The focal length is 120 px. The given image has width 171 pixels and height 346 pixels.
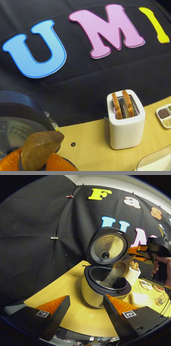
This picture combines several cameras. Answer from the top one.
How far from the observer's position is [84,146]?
475 millimetres

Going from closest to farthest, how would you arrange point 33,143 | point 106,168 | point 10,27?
point 33,143
point 106,168
point 10,27

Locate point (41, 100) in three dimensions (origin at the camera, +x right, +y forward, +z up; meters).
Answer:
(-0.255, 0.626, -0.100)

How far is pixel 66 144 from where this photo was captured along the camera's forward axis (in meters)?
0.50

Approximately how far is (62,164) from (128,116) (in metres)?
0.33

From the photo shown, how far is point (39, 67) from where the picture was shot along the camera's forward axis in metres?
0.56

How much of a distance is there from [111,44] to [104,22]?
0.467 feet

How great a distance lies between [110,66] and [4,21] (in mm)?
646

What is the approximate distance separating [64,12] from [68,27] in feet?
0.35

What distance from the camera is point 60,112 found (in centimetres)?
65.6

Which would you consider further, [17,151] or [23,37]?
[23,37]

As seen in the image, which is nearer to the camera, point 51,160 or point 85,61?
point 51,160

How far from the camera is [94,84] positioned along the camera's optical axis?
629 millimetres

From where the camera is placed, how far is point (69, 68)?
0.59 metres

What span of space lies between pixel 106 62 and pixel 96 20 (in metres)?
0.25

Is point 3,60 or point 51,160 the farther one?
point 3,60

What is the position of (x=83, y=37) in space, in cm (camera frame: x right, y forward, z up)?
(1.3, 54.7, 26.7)

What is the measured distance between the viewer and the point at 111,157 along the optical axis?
0.37 m

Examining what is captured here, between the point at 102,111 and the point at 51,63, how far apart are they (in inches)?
16.96

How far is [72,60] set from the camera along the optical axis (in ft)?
1.90

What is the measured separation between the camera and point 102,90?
646 millimetres

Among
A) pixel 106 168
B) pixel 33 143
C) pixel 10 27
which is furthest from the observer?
pixel 10 27

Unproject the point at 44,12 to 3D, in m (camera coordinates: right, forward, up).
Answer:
(-0.157, 0.484, 0.452)
